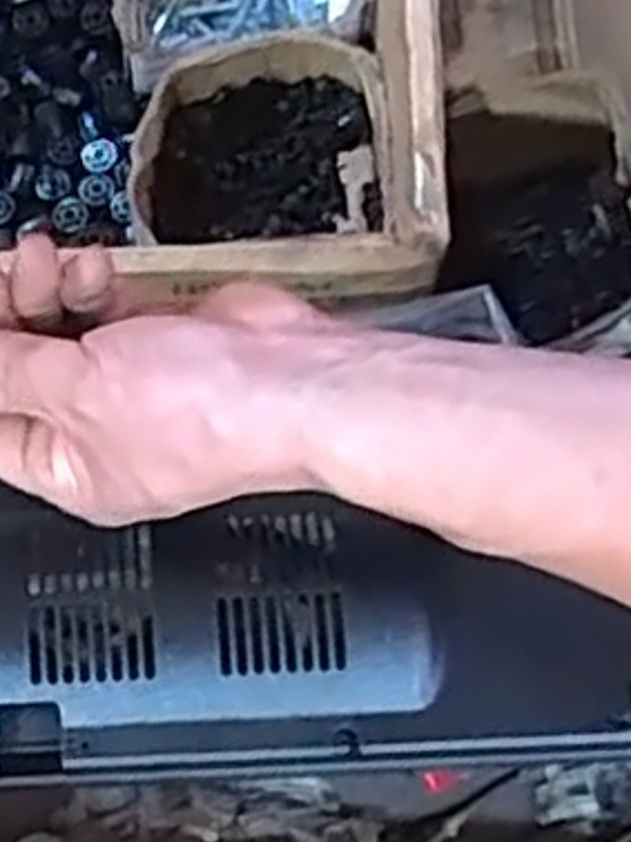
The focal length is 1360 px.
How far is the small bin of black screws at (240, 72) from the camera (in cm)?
76.5
